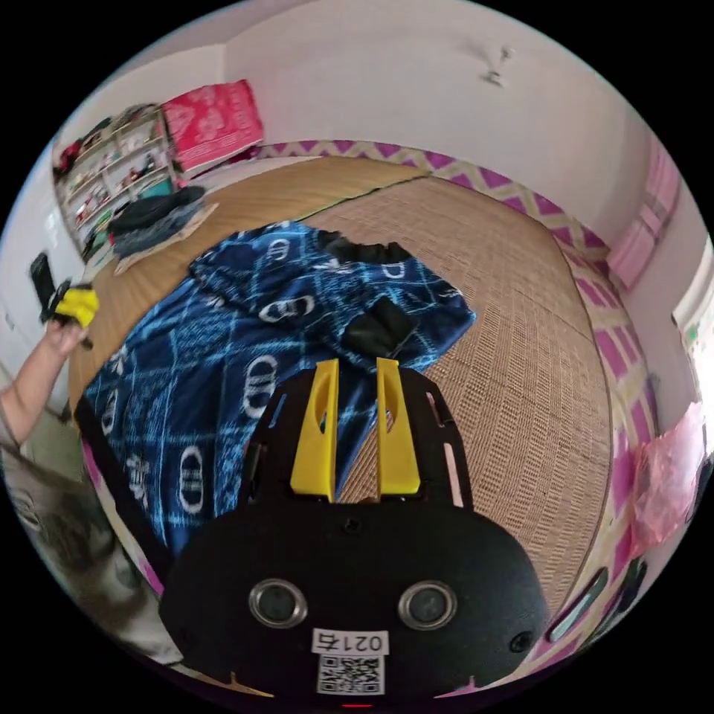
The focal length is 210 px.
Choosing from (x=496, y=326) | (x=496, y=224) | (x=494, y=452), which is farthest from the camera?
(x=496, y=224)

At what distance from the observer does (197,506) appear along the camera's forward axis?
22.6cm

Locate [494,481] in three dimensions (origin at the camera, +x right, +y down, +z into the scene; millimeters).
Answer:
(216, 187, 269)

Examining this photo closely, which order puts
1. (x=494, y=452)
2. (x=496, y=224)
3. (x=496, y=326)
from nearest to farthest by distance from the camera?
(x=494, y=452) → (x=496, y=326) → (x=496, y=224)

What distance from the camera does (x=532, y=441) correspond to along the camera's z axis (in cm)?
30.0

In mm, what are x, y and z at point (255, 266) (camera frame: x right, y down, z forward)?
(-257, -242, 453)

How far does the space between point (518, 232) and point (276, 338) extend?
1.245 metres

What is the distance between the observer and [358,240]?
540mm

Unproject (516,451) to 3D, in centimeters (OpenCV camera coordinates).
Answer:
(27.5, 15.2, 29.2)

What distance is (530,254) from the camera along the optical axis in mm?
665

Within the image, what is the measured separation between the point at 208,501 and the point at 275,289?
41.7cm

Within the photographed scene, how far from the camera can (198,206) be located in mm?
569

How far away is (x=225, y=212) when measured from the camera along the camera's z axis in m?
0.672

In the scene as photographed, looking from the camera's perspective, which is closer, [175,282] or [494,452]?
[494,452]

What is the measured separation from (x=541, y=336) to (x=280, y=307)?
0.627 metres

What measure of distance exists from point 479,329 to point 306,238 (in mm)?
492

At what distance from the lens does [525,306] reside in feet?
1.560

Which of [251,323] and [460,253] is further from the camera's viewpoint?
[460,253]

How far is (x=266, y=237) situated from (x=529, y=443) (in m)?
0.793

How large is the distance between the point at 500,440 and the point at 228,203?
1.344 meters

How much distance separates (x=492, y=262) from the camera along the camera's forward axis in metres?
0.572

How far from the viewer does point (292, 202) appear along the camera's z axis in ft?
2.234

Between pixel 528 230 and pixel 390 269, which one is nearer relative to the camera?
pixel 390 269
